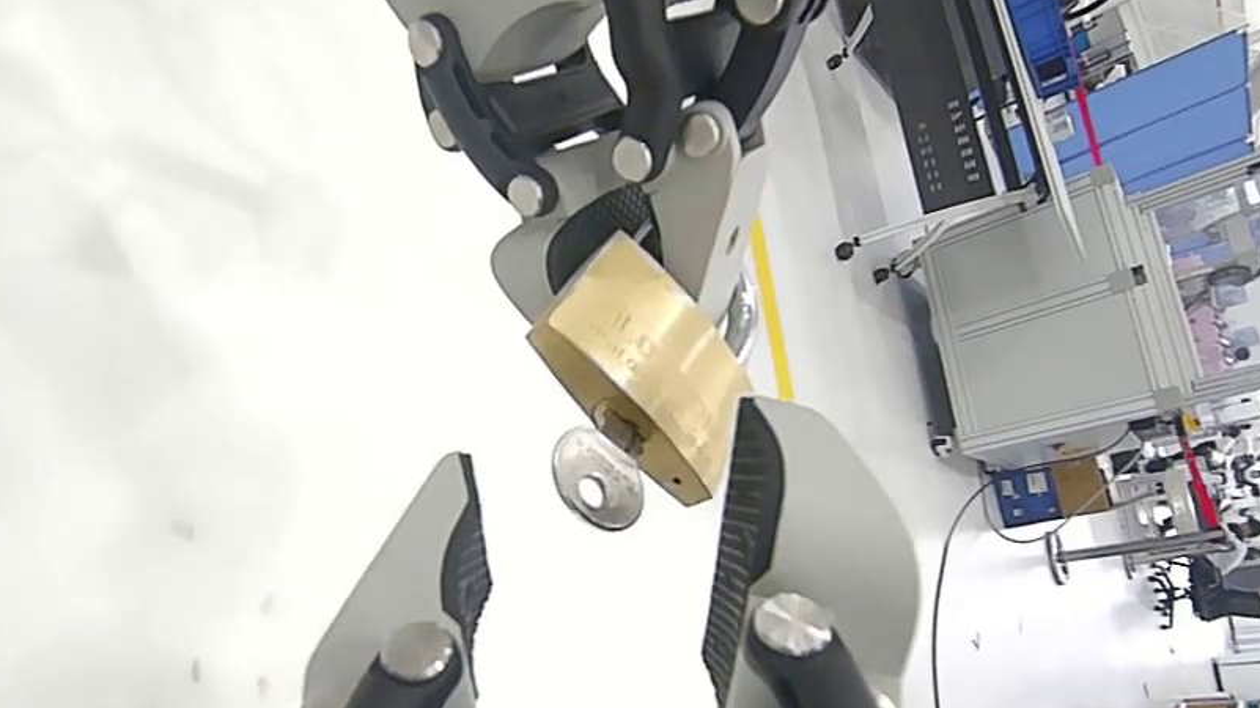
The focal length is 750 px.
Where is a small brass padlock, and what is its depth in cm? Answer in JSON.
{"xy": [641, 359], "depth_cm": 13.7}
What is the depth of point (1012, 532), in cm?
350.5
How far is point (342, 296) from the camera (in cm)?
33.2
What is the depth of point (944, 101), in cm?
257.5
